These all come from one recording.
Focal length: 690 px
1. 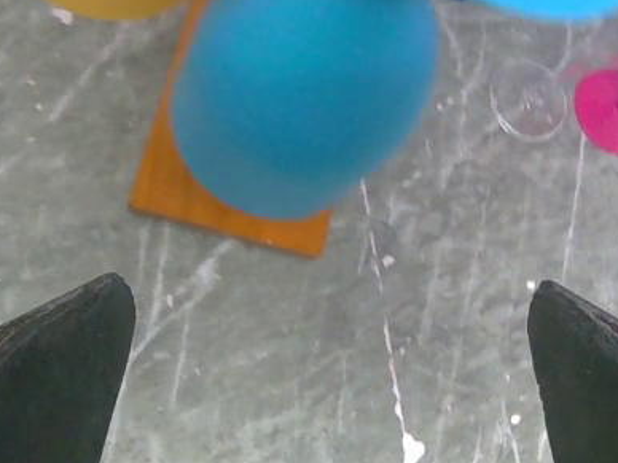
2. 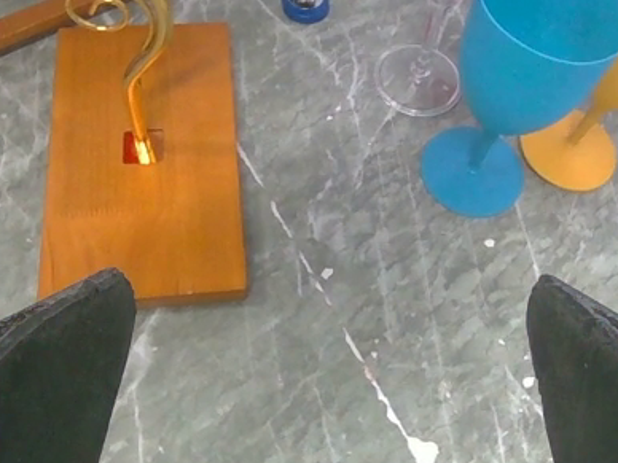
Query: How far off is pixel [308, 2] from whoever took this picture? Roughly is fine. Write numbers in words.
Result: fifty-three centimetres
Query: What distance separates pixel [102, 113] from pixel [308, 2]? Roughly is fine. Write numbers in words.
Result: eighteen centimetres
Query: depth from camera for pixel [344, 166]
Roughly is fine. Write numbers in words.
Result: forty-eight centimetres
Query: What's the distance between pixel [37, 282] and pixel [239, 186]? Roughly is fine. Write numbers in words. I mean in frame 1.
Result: twenty-two centimetres
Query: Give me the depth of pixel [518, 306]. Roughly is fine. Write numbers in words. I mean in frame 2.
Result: forty-four centimetres
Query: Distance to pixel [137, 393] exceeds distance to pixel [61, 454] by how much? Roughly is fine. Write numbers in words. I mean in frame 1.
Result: twenty-nine centimetres
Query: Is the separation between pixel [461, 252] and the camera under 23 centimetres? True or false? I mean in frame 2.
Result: false
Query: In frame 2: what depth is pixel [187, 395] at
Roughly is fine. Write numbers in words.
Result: forty centimetres
